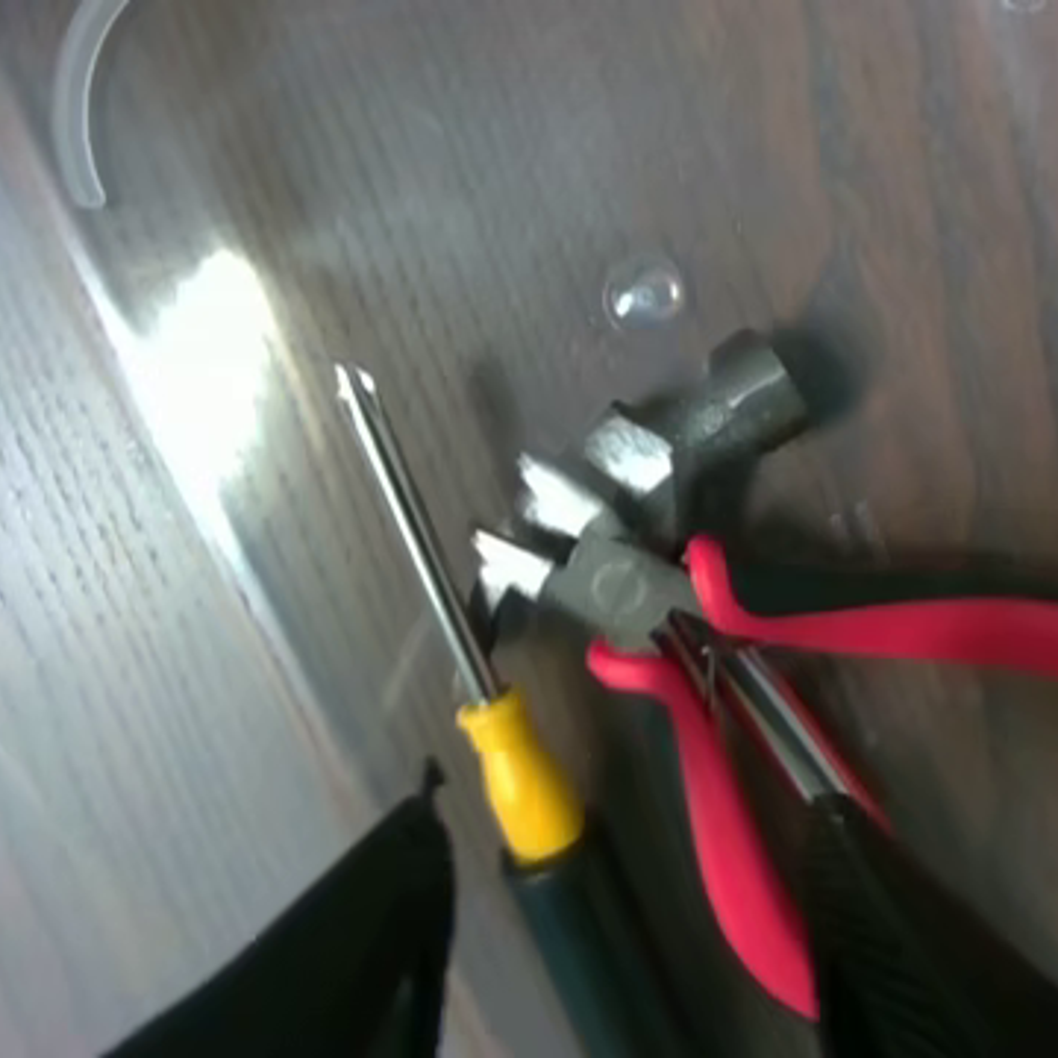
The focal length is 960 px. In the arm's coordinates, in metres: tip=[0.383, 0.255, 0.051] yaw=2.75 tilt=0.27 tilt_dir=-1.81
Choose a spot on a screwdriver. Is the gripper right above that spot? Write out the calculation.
Screwdriver: at (562, 871)
Going straight down, the gripper lands at: (636, 706)
Error right in the picture ~ -0.011 m
Error up in the picture ~ -0.026 m
Picture right, in the arm's axes = (cos(yaw), sin(yaw)) = (cos(2.75), sin(2.75)) = (-0.924, 0.382)
Picture up, in the arm's axes = (-sin(yaw), cos(yaw)) = (-0.382, -0.924)
Move = error right * picture right + error up * picture up = -0.011 * (-0.924, 0.382) + (-0.026) * (-0.382, -0.924) = (0.020, 0.020) m
Goal = tip + move = (0.383, 0.255) + (0.020, 0.020) = (0.403, 0.275) m
Length of the move = sqrt(0.020**2 + 0.020**2) = 0.028 m
Lined up (within 0.02 m)? 0.028 >= 0.02, so no
